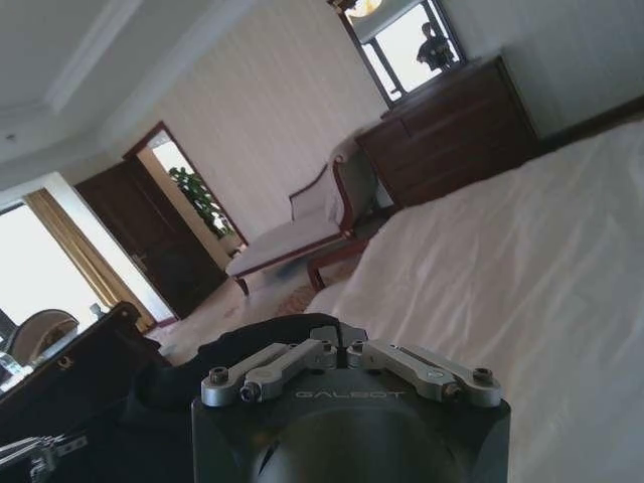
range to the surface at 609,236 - 0.83 metres
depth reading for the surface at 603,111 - 2.83 metres
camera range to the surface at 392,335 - 0.97 metres
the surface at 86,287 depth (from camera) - 4.90 metres
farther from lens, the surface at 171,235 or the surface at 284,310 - the surface at 171,235
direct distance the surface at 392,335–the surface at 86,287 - 5.00 metres
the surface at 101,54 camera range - 3.05 metres
